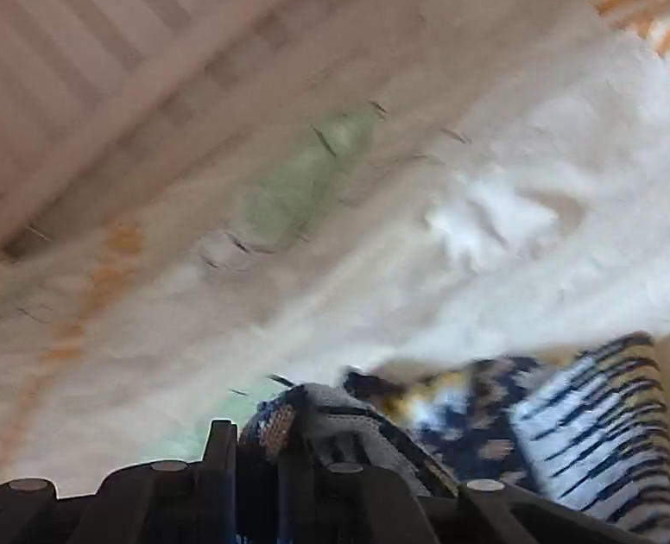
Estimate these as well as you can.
which farther point [483, 375] or point [530, 166] = Point [530, 166]
point [226, 18]/point [335, 310] closer to camera = Point [335, 310]
distance point [458, 273] to point [530, 166] = 81 mm
